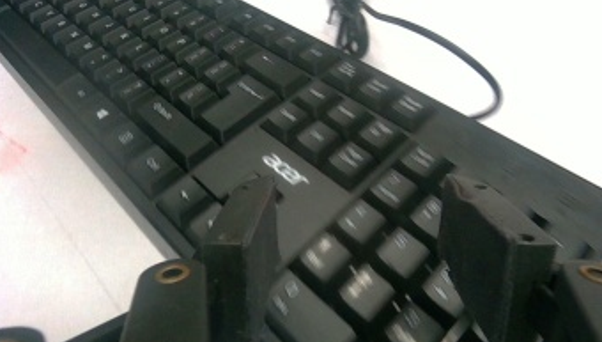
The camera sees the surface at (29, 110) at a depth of 23.2 centimeters.
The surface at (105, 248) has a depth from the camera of 16.7 centimeters.
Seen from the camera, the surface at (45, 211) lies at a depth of 18.3 centimeters.
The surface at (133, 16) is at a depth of 24.6 centimeters.
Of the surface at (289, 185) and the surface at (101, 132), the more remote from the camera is the surface at (101, 132).
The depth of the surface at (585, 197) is 13.8 centimeters.
